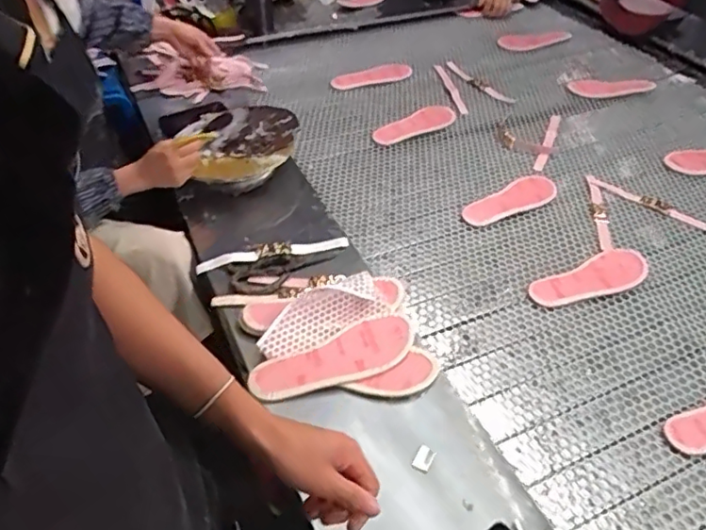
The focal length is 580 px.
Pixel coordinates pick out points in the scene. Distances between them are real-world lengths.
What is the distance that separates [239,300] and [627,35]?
56.17 inches

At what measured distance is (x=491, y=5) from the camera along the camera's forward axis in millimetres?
1791

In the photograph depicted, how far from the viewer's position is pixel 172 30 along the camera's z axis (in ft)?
4.357

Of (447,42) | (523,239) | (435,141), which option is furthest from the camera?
(447,42)

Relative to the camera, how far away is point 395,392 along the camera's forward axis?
2.590 feet

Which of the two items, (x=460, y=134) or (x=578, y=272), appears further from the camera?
(x=460, y=134)

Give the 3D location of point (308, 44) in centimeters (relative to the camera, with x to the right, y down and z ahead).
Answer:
(-12.8, -63.4, 167.4)

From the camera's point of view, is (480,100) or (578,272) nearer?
(578,272)

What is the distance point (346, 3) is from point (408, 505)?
1.515 metres

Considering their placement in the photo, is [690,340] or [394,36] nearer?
[690,340]

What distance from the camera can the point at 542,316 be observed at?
0.934m

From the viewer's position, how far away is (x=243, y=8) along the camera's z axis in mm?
1571

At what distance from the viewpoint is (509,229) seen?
3.535 feet

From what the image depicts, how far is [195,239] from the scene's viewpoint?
1.061 m

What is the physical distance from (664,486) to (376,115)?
94.1 cm

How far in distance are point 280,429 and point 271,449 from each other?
19 millimetres

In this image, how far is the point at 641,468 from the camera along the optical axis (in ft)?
2.483

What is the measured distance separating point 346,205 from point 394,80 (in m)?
0.516

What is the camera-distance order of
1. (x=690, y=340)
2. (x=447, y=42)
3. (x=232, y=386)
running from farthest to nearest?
(x=447, y=42)
(x=690, y=340)
(x=232, y=386)

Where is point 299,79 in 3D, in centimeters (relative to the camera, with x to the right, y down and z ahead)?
(-14.3, -49.2, 154.4)

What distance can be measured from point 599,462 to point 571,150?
2.507ft

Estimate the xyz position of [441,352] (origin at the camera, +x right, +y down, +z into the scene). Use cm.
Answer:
(13.3, 13.1, 87.1)

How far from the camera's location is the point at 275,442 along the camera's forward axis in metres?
0.503
